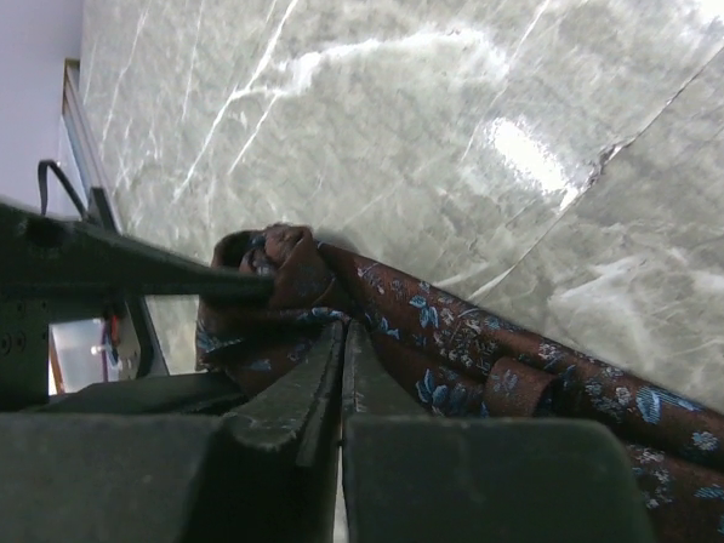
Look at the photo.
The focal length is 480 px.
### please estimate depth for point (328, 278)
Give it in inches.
Roughly 6.2 inches.

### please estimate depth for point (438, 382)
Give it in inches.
Roughly 5.2 inches.

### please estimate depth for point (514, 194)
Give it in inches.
Roughly 4.6 inches.

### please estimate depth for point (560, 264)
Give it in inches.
Roughly 4.3 inches.

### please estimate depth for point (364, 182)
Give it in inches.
Roughly 6.4 inches.

